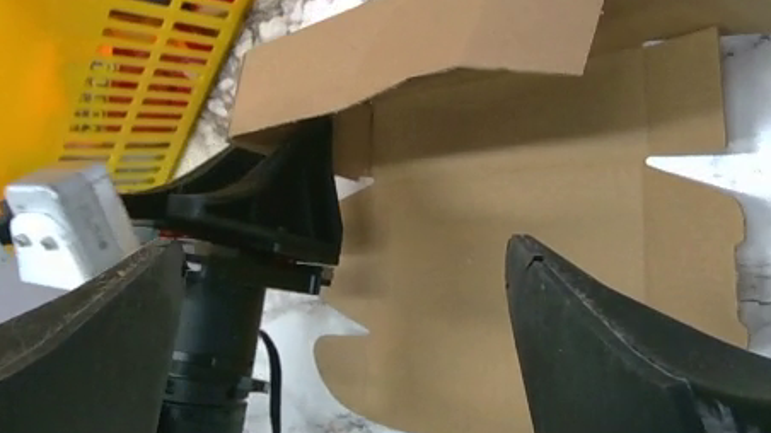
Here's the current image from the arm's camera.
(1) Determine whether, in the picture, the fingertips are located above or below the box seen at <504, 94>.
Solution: below
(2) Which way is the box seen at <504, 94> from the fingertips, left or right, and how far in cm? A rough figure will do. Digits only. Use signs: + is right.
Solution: 7
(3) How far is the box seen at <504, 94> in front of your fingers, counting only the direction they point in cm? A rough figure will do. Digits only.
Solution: 16
